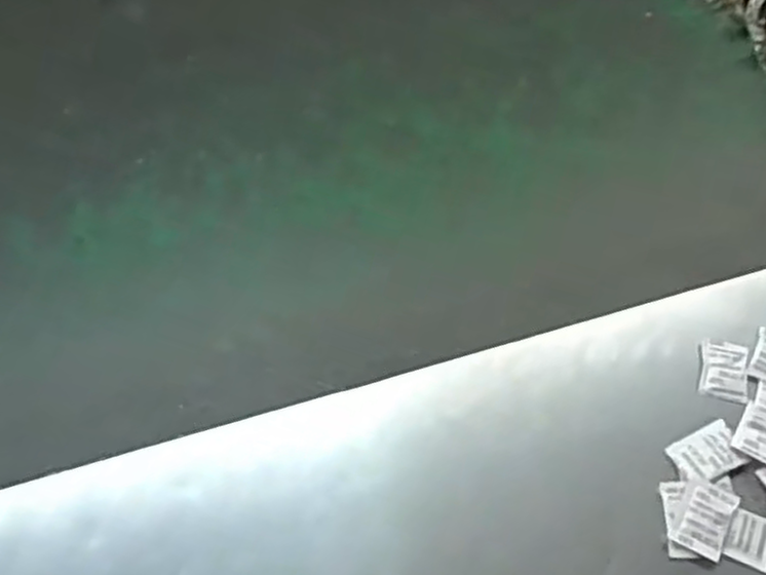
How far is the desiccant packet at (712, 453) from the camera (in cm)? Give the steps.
Endpoints: (673, 464), (732, 431)
Real span: about 4.1 cm
Span in pixels = sqrt((732 - 673)^2 + (464 - 431)^2) = 68 px
Focal length: about 760 px
Depth = focal length * real span / span in pixels = 760 * 4.1 / 68 = 45.8 cm
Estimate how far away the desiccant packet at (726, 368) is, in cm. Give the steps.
Endpoints: (727, 342), (727, 401)
Real span: about 3.8 cm
Span in pixels = 401 - 342 = 59 px
Depth = focal length * real span / span in pixels = 760 * 3.8 / 59 = 48.9 cm
